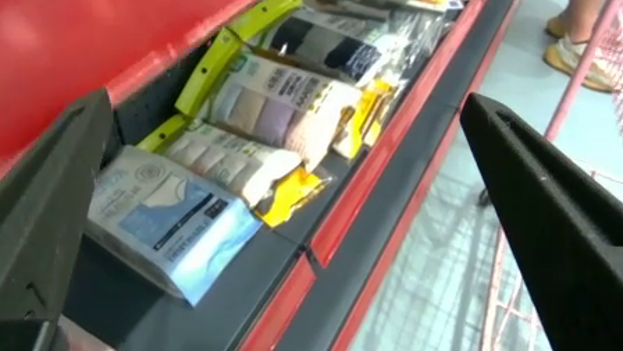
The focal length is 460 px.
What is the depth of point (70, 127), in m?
0.11
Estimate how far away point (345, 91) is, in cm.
61.0
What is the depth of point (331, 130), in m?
0.60
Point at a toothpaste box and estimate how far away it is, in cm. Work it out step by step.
Location: (170, 223)
Edges: (132, 268), (196, 175)
Apparent size = √((196 − 132)² + (268 − 175)²) = 113 px
Actual size ≈ 12.5 cm
Distance from the camera = focal length × actual size / apparent size = 460 × 12.5 / 113 = 50.9 cm
